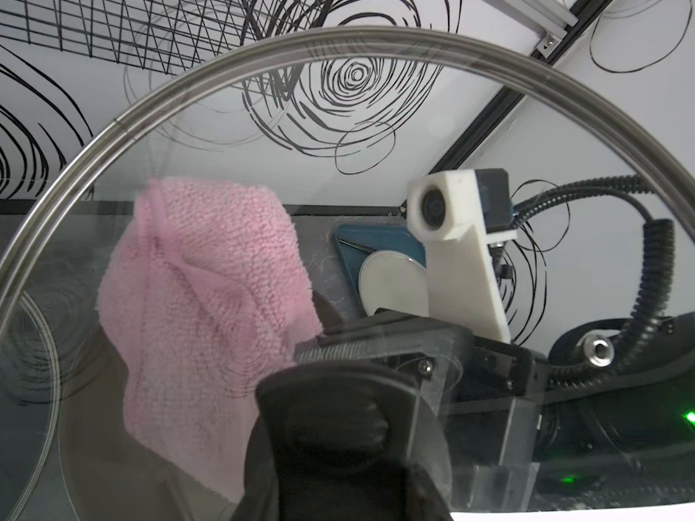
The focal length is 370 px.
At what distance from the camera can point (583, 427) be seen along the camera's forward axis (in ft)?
0.631

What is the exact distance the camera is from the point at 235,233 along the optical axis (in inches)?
5.20

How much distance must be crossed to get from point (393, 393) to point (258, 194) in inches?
3.33

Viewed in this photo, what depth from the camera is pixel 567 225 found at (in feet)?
2.066

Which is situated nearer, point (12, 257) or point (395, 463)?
point (395, 463)

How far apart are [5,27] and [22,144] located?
0.127m

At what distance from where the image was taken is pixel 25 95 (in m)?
0.386

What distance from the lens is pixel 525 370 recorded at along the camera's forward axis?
0.507 ft

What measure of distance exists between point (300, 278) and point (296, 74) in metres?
0.430

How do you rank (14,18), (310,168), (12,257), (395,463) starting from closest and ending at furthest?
(395,463) → (12,257) → (14,18) → (310,168)

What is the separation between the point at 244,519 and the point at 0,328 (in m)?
0.145

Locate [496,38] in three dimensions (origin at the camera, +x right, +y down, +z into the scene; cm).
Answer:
(22.7, -31.8, 57.4)

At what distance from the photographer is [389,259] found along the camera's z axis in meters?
0.696

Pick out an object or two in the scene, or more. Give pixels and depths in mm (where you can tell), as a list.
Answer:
- cloth [207, 322]
- lid [218, 123]: 506 mm
- domed black knob [334, 420]: 80 mm

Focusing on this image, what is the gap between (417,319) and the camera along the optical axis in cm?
17.9

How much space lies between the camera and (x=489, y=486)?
0.150 metres

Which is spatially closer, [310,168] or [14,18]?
[14,18]

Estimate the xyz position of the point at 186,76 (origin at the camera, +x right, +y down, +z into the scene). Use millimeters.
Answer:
(-68, -73, 156)
